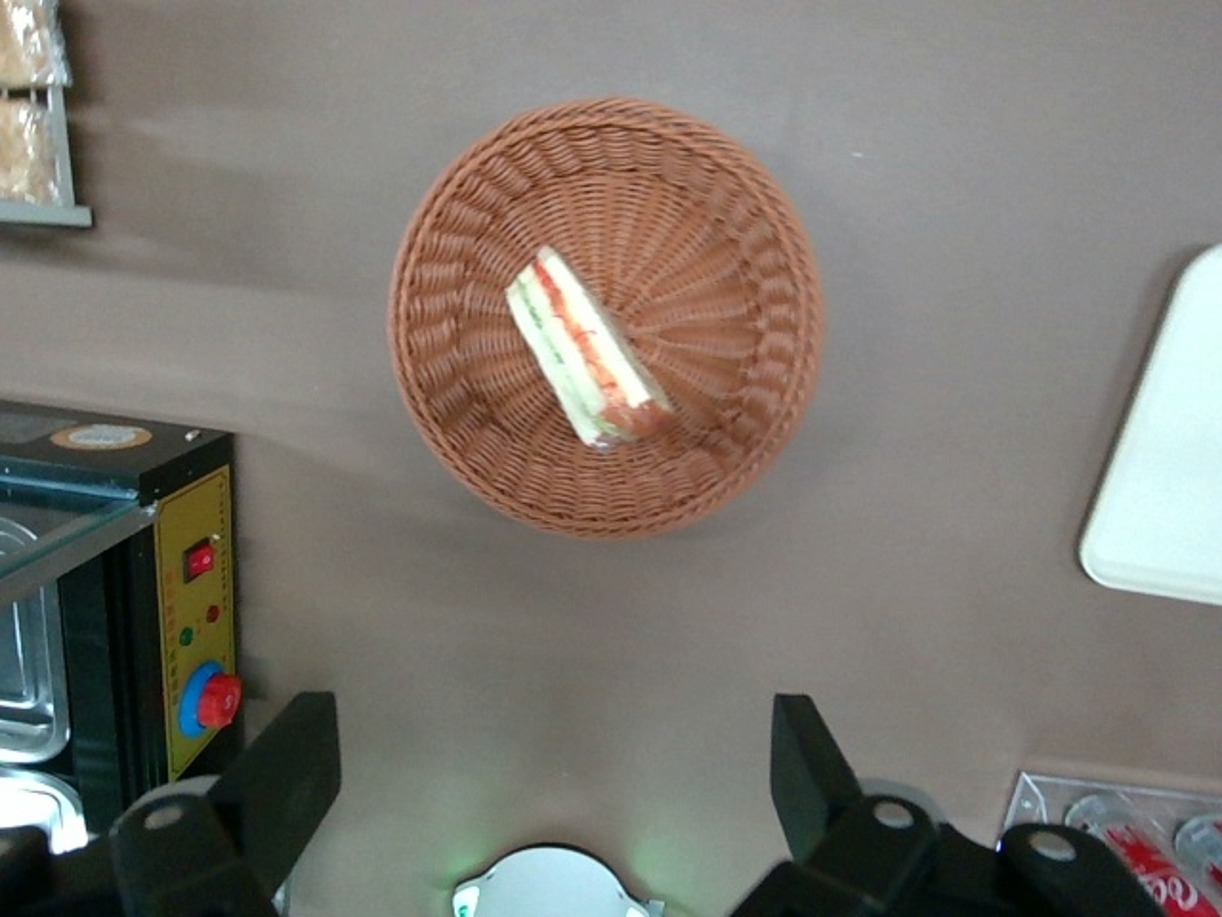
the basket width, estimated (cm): 29.3
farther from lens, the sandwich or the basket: basket
